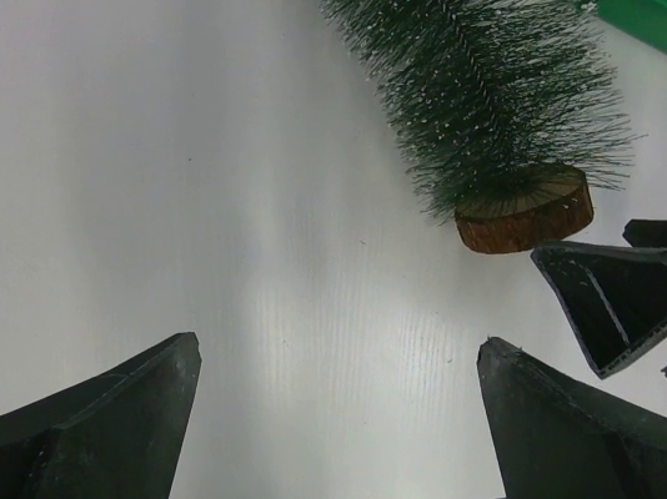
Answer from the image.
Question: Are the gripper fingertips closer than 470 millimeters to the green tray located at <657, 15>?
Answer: Yes.

